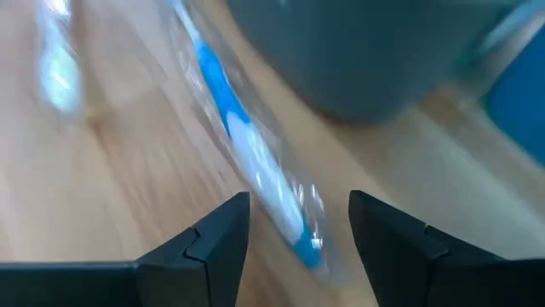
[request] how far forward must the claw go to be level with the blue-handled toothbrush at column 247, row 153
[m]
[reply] 0.011
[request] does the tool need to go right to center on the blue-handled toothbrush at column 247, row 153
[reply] No.
